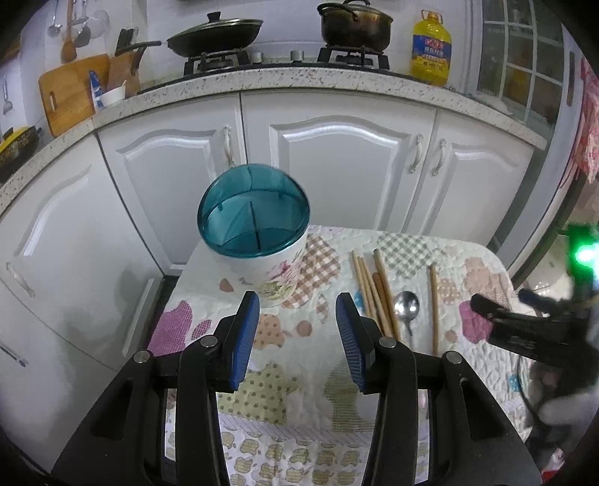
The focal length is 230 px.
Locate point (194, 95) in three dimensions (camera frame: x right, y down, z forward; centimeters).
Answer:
(-21.2, -31.0, 37.2)

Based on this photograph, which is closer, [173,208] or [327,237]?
[327,237]

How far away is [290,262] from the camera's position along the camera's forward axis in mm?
236

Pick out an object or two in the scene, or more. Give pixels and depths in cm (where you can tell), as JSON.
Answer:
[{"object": "oil bottle", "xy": [431, 48]}, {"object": "metal spoon", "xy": [407, 306], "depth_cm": 26.6}, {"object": "pot", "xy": [353, 26]}, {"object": "wok", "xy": [215, 35]}, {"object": "cutting board", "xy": [71, 93]}, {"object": "quilted table", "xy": [483, 358]}]

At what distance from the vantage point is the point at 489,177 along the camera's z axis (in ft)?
1.612

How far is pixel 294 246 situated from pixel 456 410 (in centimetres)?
19.3

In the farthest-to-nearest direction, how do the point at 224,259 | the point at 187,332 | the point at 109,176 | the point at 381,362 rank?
the point at 109,176, the point at 187,332, the point at 224,259, the point at 381,362

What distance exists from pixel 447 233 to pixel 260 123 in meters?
0.670

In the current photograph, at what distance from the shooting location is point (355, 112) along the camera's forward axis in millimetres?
424

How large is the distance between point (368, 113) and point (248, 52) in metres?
0.697

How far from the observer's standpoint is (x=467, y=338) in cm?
23.8

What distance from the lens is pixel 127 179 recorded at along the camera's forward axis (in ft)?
1.752

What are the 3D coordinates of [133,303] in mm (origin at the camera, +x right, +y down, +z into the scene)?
(-579, 210, 650)

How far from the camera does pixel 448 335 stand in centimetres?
24.7

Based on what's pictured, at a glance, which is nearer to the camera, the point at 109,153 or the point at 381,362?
the point at 381,362

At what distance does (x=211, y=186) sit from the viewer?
247mm

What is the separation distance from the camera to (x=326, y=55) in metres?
0.538

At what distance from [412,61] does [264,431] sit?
3.789ft
